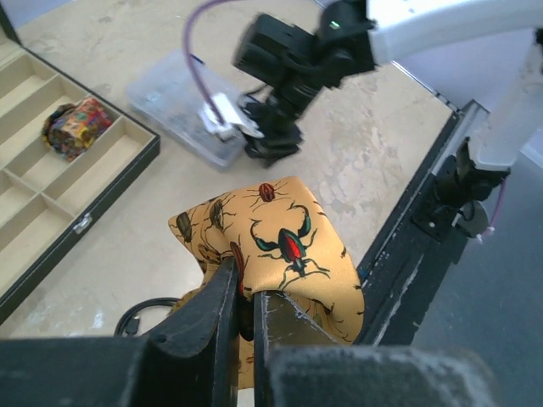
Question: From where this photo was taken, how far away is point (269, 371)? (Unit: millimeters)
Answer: Roughly 33 millimeters

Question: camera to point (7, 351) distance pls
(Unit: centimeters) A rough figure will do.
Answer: Roughly 3 centimeters

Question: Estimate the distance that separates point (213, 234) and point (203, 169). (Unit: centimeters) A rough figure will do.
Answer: Roughly 47 centimeters

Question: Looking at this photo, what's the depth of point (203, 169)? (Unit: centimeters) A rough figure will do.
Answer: Roughly 60 centimeters

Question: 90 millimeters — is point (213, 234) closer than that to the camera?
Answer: No

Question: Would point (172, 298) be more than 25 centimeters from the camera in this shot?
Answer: Yes

